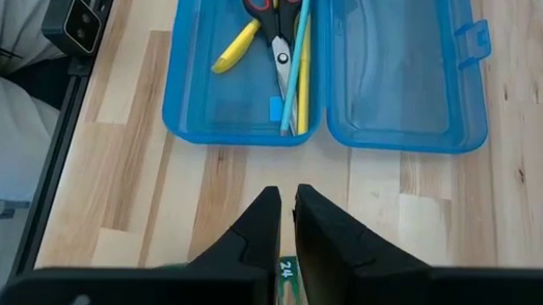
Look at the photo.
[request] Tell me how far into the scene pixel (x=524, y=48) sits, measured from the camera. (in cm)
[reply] About 33.5 cm
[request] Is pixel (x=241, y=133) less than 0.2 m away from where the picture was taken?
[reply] No
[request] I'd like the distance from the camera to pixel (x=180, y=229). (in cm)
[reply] About 30.4 cm
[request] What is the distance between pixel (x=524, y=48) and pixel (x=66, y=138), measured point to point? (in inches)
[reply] About 18.2 in
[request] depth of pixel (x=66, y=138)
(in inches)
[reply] About 13.0 in
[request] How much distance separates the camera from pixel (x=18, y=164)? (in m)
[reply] About 0.548 m
